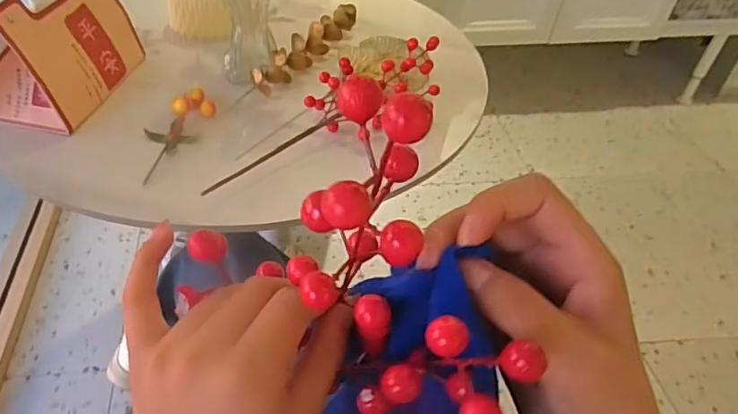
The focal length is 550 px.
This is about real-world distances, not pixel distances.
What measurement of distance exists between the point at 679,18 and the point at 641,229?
0.785 metres

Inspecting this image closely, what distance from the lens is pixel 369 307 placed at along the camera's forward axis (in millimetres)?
220

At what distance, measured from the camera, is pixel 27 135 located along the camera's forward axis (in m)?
0.589

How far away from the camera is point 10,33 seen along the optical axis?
53.0 cm

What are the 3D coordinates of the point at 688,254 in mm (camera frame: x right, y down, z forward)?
(805, 130, 1586)

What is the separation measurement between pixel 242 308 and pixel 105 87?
55.6 cm

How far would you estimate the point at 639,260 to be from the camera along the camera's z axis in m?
1.543

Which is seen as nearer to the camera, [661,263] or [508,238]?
[508,238]

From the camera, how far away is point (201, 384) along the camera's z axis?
0.603 feet

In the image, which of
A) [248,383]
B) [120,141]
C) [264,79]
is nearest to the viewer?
[248,383]

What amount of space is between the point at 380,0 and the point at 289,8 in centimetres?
14.9

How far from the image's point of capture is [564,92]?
86.43 inches

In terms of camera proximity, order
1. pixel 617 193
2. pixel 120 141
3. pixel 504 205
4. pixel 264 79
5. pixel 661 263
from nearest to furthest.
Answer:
1. pixel 504 205
2. pixel 120 141
3. pixel 264 79
4. pixel 661 263
5. pixel 617 193

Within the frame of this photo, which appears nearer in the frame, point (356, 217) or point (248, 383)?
point (356, 217)

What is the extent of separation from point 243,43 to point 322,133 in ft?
0.562

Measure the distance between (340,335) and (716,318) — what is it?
4.786 ft

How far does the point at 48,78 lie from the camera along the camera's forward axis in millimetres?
567

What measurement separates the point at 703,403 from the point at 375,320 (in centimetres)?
130.4

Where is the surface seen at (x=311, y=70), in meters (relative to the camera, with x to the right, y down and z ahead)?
(-0.083, -0.183, 0.748)

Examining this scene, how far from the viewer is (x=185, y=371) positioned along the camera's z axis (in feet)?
0.613

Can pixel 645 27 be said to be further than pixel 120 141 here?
Yes

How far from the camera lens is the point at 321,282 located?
0.193 m

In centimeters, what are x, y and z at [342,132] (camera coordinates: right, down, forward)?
(-3.5, -8.5, 64.5)
